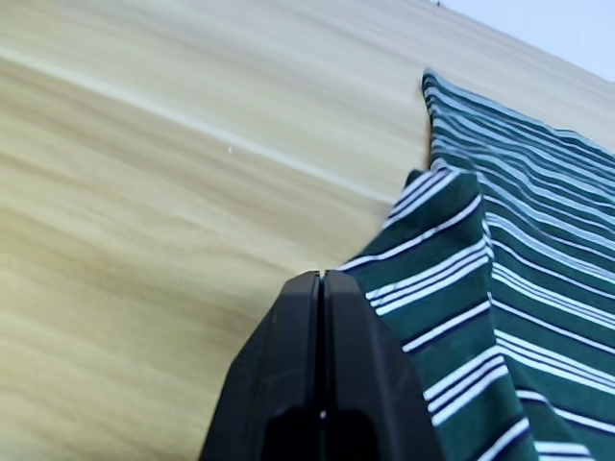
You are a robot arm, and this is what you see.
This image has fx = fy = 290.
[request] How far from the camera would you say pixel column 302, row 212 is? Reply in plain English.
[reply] It's 14.2cm away.
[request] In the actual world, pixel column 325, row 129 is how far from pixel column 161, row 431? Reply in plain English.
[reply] About 18.2cm.
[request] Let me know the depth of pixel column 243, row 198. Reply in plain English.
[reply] Close to 13.6cm.
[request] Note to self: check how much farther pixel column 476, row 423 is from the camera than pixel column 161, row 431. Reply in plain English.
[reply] About 2.2cm.
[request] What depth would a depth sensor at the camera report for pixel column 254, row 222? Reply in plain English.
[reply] Somewhere near 12.9cm.
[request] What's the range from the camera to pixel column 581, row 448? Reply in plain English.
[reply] I'd estimate 10.5cm.
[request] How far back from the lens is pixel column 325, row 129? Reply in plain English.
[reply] Around 19.5cm.
